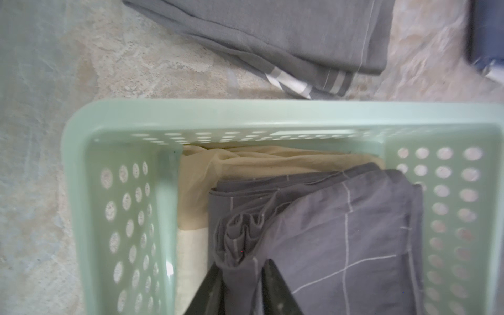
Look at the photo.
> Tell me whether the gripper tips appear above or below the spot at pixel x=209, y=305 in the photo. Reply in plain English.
In the photo, the gripper tips are above the spot at pixel x=209, y=305.
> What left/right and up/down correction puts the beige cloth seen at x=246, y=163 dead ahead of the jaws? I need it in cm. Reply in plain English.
To aim the arm at the beige cloth seen at x=246, y=163, jog it 0.1cm to the left and 2.5cm up.
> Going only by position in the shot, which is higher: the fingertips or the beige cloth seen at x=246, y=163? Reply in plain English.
In the shot, the beige cloth seen at x=246, y=163 appears higher than the fingertips.
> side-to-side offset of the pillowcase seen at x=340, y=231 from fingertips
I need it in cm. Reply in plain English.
In the left-right direction, the pillowcase seen at x=340, y=231 is displaced from the claw by 6.2cm to the right.
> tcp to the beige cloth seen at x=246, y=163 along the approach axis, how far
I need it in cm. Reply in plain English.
The beige cloth seen at x=246, y=163 lies ahead of the gripper tips, along the gripper axis, by 5.8cm.
